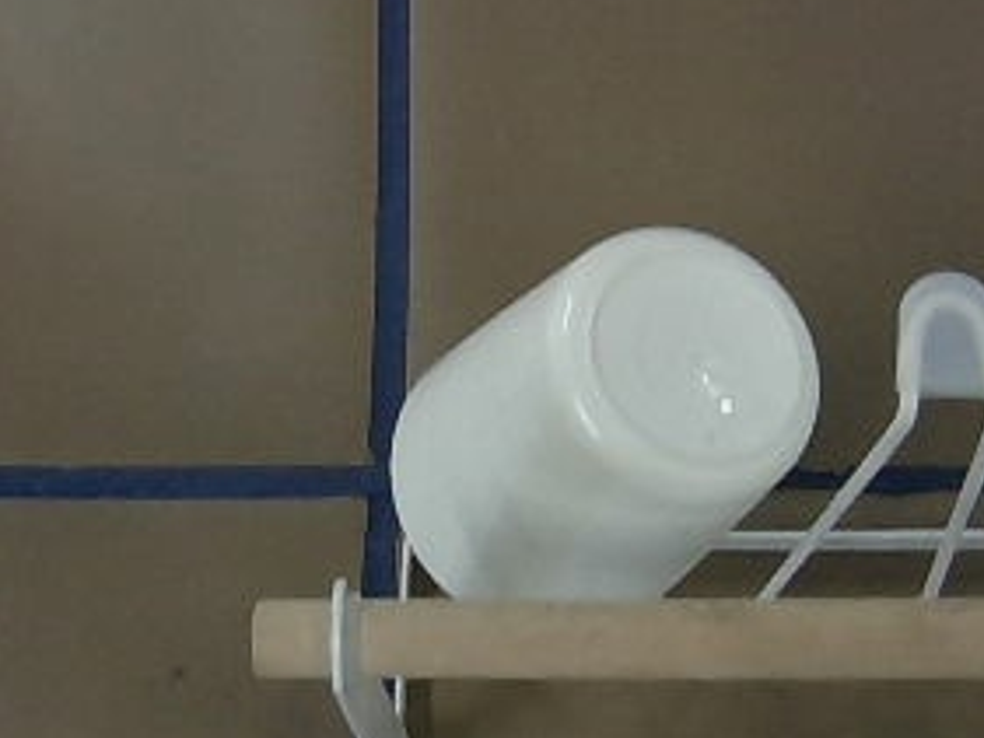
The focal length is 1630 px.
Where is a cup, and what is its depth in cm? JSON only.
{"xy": [607, 424], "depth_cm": 30.2}
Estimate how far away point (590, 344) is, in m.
0.305
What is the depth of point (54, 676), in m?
0.453
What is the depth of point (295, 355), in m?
0.479
